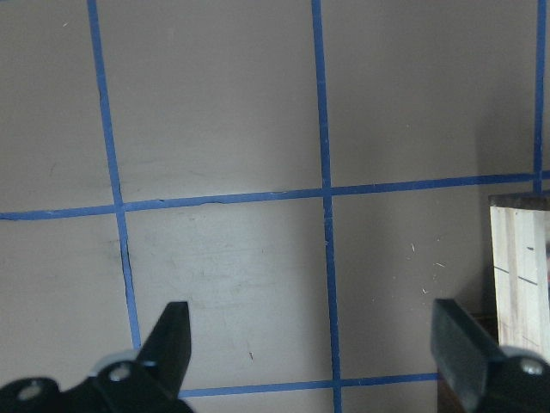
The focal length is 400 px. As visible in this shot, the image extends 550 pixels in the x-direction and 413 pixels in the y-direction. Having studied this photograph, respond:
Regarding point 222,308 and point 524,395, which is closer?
point 524,395

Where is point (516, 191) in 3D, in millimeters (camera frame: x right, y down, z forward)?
(271, -16, 453)

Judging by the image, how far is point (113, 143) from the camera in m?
0.447

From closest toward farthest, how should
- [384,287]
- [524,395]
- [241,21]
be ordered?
[524,395]
[241,21]
[384,287]

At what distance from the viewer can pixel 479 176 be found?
17.80 inches

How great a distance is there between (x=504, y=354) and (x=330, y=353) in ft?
1.283

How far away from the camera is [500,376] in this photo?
0.097m

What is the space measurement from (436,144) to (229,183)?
0.238 metres

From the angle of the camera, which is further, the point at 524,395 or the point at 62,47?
the point at 62,47

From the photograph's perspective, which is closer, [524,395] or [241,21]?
[524,395]

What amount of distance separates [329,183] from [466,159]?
157 mm

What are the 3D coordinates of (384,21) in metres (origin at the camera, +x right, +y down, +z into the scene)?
(0.117, -0.202, 0.438)

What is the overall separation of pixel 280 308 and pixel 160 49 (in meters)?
0.321

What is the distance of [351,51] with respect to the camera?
1.445 feet

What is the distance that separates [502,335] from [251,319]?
26.7 centimetres

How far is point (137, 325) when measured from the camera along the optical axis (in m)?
0.466

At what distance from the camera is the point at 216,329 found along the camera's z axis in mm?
466

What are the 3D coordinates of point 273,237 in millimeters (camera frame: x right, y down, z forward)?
(-6, 36, 457)

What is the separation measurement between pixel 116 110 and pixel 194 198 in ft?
0.427

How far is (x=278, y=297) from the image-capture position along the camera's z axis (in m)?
0.463

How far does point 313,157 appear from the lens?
45.0 centimetres

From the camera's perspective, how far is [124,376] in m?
0.093

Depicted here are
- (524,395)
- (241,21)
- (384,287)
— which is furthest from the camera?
(384,287)
